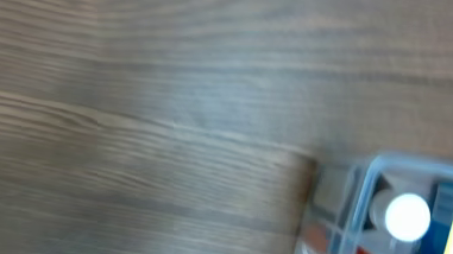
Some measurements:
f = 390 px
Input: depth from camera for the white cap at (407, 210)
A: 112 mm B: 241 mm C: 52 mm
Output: B
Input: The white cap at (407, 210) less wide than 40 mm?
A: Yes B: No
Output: A
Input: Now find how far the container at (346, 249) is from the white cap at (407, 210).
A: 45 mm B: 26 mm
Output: A
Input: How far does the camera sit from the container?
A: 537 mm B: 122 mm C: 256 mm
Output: C
